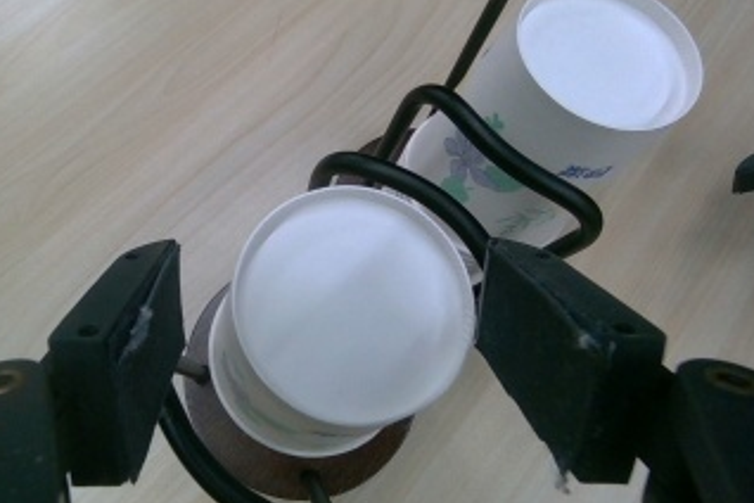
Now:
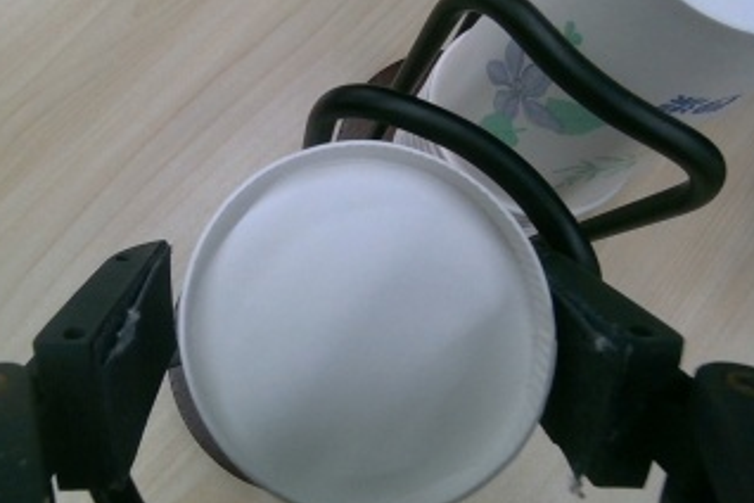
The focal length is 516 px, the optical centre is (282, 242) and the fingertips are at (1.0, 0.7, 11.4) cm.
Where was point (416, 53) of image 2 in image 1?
[390, 132]
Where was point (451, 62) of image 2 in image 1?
[420, 139]
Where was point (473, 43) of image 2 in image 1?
[434, 126]
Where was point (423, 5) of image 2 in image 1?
[400, 94]
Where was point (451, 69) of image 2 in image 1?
[420, 144]
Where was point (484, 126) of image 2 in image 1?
[441, 185]
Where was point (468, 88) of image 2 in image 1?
[432, 158]
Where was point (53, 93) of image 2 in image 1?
[94, 154]
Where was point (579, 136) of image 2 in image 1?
[510, 193]
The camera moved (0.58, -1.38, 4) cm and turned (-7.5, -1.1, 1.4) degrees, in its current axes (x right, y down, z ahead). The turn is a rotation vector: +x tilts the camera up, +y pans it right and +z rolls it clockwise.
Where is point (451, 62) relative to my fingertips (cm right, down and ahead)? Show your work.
Match in image 1: (420, 139)
Lens distortion: small
Corrected for the turn = (420, 139) rotated by (7.5, 1.1, -1.4) degrees = (432, 62)
Parallax in x = 432 - 451 = -19 px
Pixels from centre = 432 - 282 = 150 px
Depth = (focal length * move right - pixels from centre * move ahead) / parallax = (516 * 0.58 - 150 * 4) / (-19) = (299.28 - 600) / (-19) = -300.72 / (-19) = 15.8 cm
Right of the camera = (x - centre x) * depth / focal length = (451 - 282) * 15.8 / 516 = 5.2 cm
Down from the camera = (y - centre y) * depth / focal length = (62 - 242) * 15.8 / 516 = -5.5 cm
Offset = (right, down, depth) - fingertips = (5.2, -5.5, 15.8) - (1.0, 0.7, 11.4) = (4.2, -6.2, 4.4) cm
Would closing now pinch that exact spot? no
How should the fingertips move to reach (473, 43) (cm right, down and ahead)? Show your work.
Match in image 1: (434, 126)
Lens distortion: small
Corrected for the turn = (434, 126) rotated by (7.5, 1.1, -1.4) degrees = (447, 47)
Parallax in x = 447 - 473 = -26 px
Pixels from centre = 447 - 282 = 165 px
Depth = (focal length * move right - pixels from centre * move ahead) / parallax = (516 * 0.58 - 165 * 4) / (-26) = (299.28 - 660) / (-26) = -360.72 / (-26) = 13.9 cm
Right of the camera = (x - centre x) * depth / focal length = (473 - 282) * 13.9 / 516 = 5.1 cm
Down from the camera = (y - centre y) * depth / focal length = (43 - 242) * 13.9 / 516 = -5.4 cm
Offset = (right, down, depth) - fingertips = (5.1, -5.4, 13.9) - (1.0, 0.7, 11.4) = (4.1, -6.1, 2.5) cm
Would closing now pinch that exact spot? no
